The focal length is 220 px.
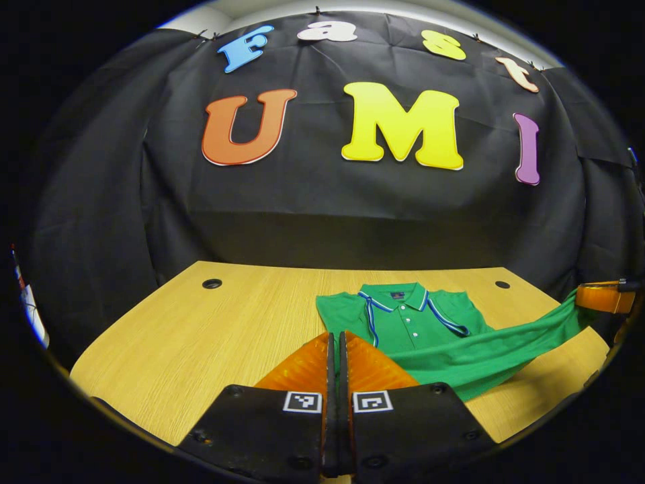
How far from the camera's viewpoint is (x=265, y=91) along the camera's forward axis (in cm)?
49.3

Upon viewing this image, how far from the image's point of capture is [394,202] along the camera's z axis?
0.526 metres

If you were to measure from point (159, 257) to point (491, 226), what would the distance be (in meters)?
1.104

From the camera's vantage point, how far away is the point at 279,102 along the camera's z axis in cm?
49.9

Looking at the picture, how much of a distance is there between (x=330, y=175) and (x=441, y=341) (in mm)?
487

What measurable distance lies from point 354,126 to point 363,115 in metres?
0.049

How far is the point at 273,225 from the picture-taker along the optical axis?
0.565m

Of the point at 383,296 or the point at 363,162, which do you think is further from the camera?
the point at 363,162

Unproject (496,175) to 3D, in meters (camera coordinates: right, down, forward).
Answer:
(0.490, -0.225, 0.435)

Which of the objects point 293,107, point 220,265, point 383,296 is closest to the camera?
point 383,296

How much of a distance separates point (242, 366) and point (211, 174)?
1.836ft

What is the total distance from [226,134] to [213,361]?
0.640 metres

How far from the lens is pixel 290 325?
1.122 ft

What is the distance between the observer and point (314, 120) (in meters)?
0.506

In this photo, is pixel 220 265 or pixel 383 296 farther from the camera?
pixel 220 265

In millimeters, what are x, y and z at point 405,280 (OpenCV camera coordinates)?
(215, 114, 521)

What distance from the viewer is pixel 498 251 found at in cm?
52.2

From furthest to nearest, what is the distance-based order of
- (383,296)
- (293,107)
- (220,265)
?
(220,265), (293,107), (383,296)

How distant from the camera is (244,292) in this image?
17.58 inches

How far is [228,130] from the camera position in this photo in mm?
521

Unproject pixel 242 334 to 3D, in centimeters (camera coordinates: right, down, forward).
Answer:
(-13.5, 17.0, 30.7)

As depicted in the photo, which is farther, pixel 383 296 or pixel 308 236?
pixel 308 236

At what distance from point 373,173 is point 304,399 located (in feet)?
1.800
